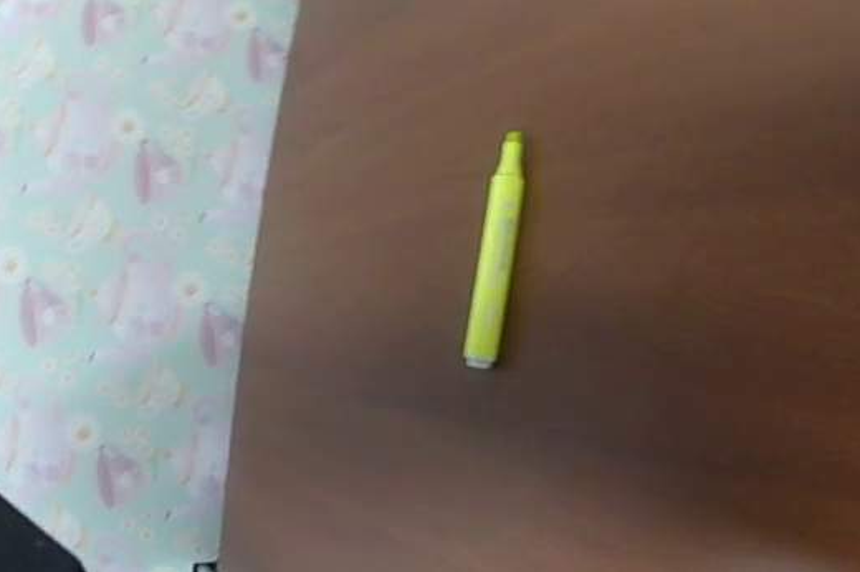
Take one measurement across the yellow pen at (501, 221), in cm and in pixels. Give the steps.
Physical size ≈ 12.4 cm
Edges: (479, 367), (515, 132)
Size in pixels = √((515 − 479)² + (367 − 132)²) = 238 px
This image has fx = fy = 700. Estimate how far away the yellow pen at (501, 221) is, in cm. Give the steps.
Depth = focal length × physical size ÷ size in pixels = 700 × 12.4 ÷ 238 = 36.5 cm
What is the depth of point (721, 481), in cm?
23.6
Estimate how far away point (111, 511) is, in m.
0.69
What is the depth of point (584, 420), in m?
0.30
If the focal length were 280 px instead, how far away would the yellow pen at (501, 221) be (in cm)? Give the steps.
Depth = focal length × physical size ÷ size in pixels = 280 × 12.4 ÷ 238 = 14.6 cm
